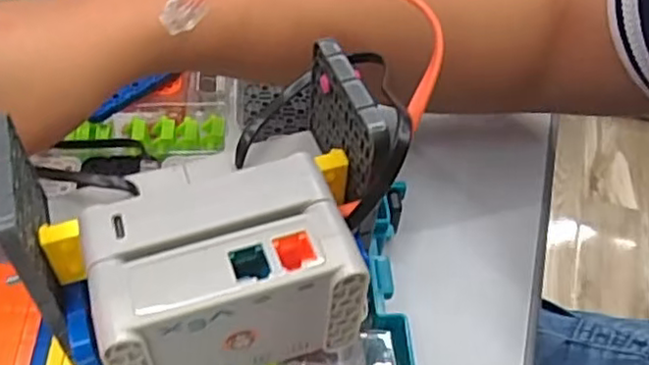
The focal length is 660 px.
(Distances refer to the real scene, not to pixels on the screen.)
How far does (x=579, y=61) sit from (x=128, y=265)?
0.750 feet

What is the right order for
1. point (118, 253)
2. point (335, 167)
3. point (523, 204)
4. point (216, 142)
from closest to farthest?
point (118, 253), point (335, 167), point (216, 142), point (523, 204)

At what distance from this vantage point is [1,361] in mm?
248

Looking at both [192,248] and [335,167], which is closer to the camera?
[192,248]

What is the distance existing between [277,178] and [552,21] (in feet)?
0.558

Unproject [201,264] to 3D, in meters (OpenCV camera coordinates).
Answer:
(-0.034, 0.023, 0.181)

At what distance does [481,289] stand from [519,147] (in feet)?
0.320

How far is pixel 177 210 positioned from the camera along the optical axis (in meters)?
0.191

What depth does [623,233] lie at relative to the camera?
3.667ft

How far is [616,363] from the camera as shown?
18.13 inches

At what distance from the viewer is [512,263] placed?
34.1 cm

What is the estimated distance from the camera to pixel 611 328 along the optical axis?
49.9cm

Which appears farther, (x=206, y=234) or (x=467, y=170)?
(x=467, y=170)

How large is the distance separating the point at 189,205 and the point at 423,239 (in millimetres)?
180

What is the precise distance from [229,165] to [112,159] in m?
0.098

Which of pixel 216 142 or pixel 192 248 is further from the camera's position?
pixel 216 142

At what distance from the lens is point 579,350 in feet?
1.557

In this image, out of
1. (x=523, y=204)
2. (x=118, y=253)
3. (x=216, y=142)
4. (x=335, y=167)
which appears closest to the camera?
(x=118, y=253)

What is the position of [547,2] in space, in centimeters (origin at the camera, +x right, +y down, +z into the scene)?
(9.7, -8.0, 30.0)

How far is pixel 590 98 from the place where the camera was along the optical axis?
1.091ft

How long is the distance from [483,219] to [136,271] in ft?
0.721

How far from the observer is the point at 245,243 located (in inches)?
7.32

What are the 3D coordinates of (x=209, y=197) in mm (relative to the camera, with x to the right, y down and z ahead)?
(-34, 5, 195)
